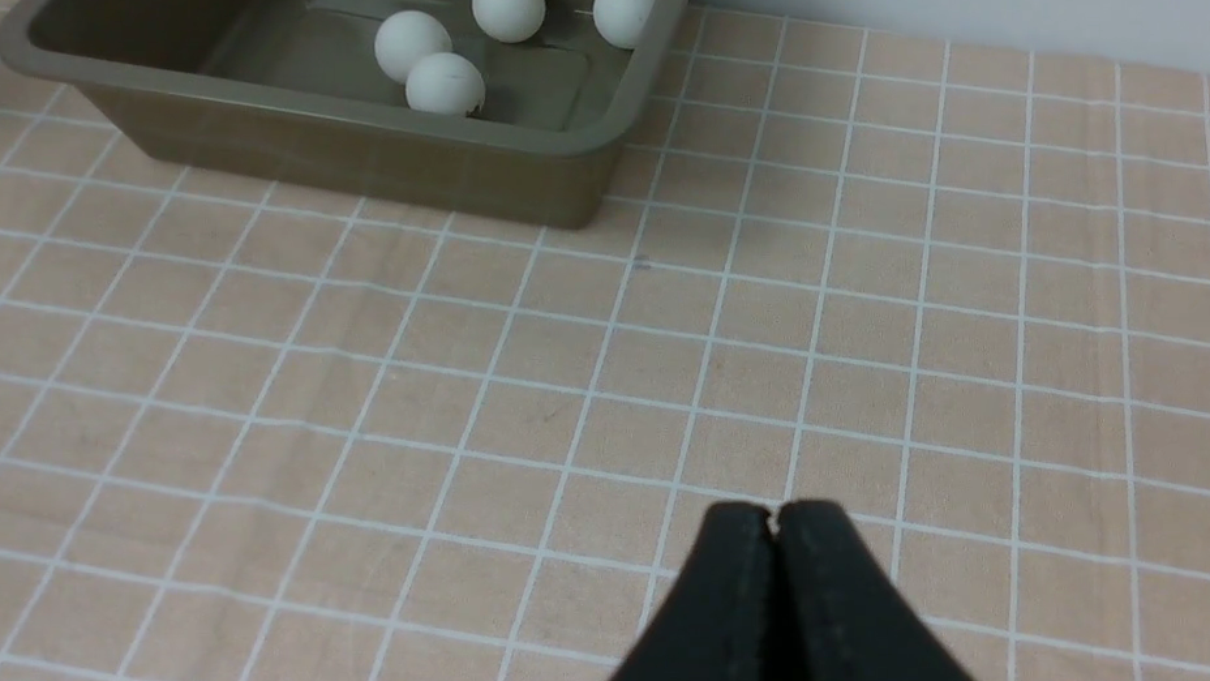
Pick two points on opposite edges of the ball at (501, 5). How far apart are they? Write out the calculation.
Actual size ~ 4.0 cm
Opposite edges: (472, 5), (545, 5)
Size in pixels = 545 - 472 = 73 px
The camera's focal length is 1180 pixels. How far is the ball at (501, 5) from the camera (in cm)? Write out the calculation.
Depth = focal length * actual size / size in pixels = 1180 * 4.0 / 73 = 64.7 cm
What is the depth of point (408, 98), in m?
0.619
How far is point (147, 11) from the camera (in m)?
0.615
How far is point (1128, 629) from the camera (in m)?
0.464
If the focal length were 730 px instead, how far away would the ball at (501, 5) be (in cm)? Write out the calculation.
Depth = focal length * actual size / size in pixels = 730 * 4.0 / 73 = 40.0 cm
